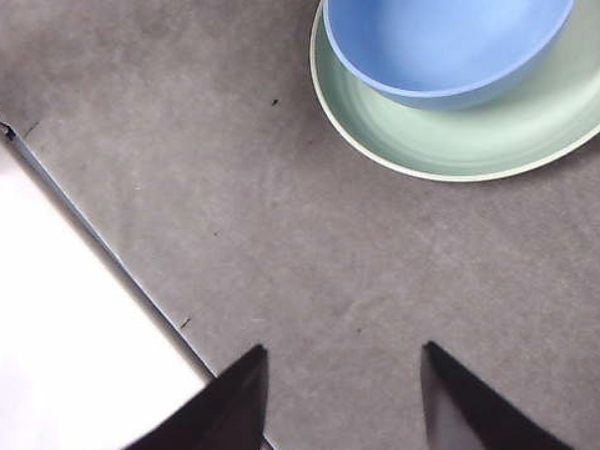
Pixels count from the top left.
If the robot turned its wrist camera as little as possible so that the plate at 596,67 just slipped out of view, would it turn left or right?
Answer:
left
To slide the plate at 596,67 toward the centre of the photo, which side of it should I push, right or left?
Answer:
right
